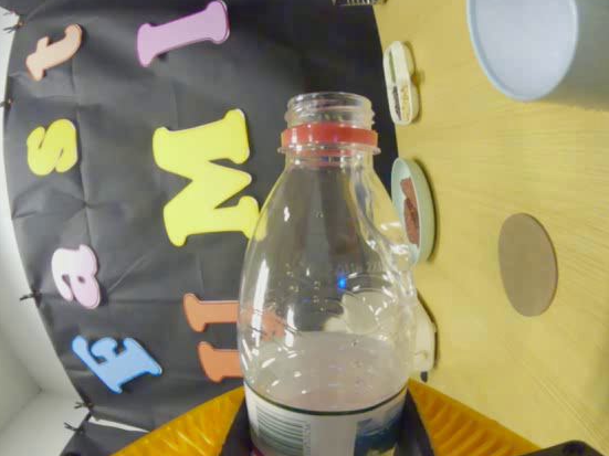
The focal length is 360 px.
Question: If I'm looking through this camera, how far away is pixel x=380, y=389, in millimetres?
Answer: It's about 97 millimetres away.

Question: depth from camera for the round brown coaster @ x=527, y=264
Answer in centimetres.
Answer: 31.1 centimetres from the camera.

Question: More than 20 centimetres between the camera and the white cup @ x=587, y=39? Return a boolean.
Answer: False

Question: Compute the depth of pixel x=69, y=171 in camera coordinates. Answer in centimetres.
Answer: Estimated at 102.3 centimetres.

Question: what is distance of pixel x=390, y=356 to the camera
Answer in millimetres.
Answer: About 100 millimetres.

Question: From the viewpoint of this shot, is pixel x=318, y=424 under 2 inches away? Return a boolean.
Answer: False

